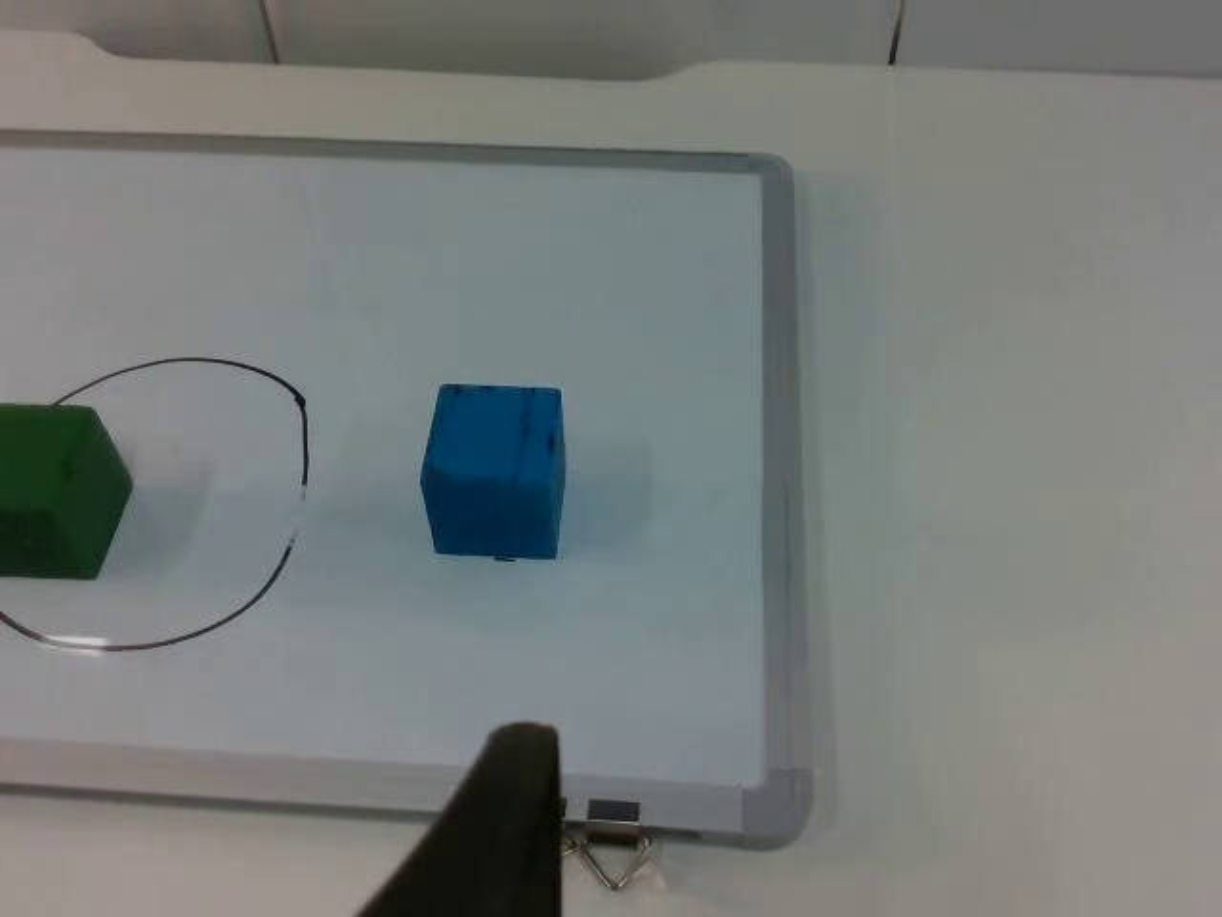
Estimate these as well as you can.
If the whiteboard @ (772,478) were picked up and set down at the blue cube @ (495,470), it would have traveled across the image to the left.
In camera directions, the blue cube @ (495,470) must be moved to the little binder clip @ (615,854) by 4.5 cm to the right, 13.3 cm down and 3.4 cm back.
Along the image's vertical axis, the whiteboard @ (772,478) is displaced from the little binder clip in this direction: up.
